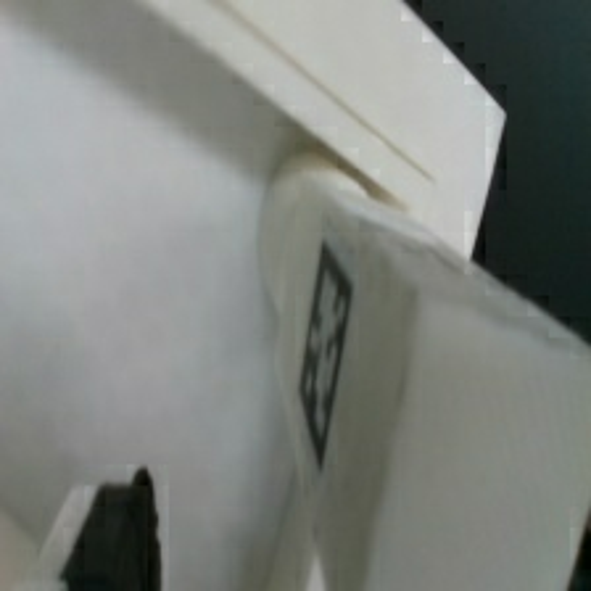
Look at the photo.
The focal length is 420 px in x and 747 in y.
depth of the surface at 167,130 (metres) = 0.12
extra camera distance the surface at 233,492 compared to the surface at 246,138 (metres) = 0.02
range to the surface at 17,222 (metres) = 0.12
sensor-to-surface at 35,531 distance (metres) = 0.13
the surface at 40,539 z-depth (metres) = 0.13
the surface at 249,278 distance from lens (metres) = 0.14
